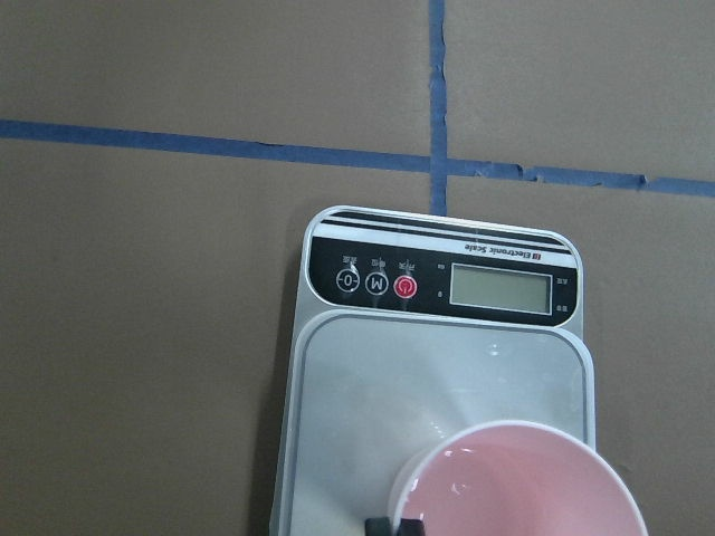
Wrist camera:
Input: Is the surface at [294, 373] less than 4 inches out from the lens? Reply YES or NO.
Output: NO
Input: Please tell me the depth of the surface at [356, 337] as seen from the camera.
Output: about 9.5 inches
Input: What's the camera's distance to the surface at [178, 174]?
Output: about 10.9 inches
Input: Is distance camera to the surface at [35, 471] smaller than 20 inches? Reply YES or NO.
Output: YES
